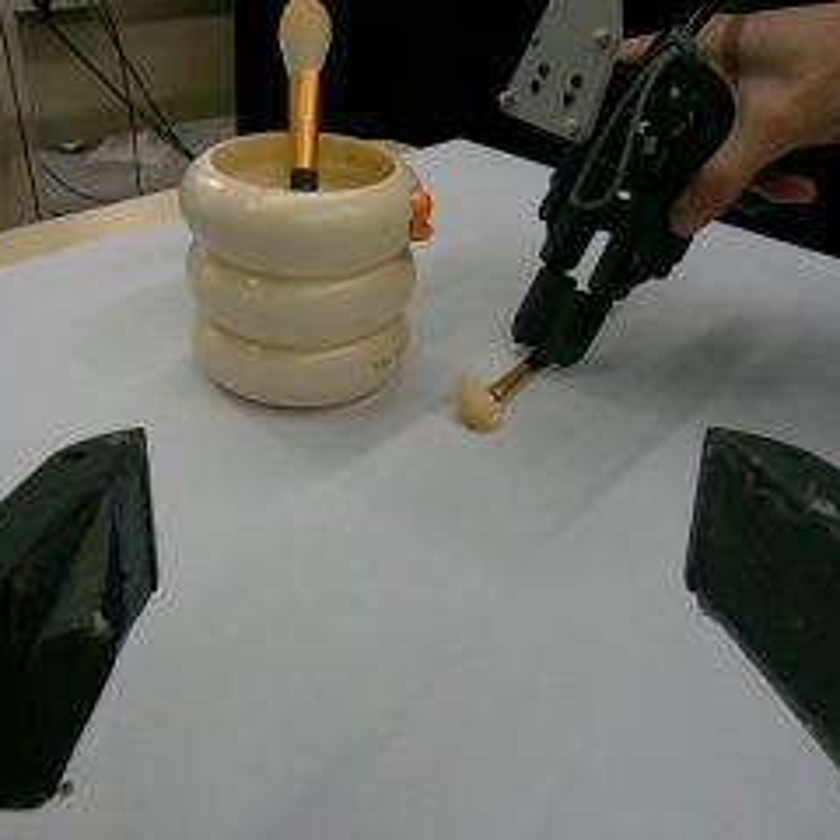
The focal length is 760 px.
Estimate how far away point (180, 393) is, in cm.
35.1
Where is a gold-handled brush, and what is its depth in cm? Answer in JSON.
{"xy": [306, 33], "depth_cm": 33.7}
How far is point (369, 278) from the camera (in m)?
0.31
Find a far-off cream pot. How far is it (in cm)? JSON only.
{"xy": [299, 267], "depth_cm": 29.6}
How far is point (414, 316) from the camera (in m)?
0.42
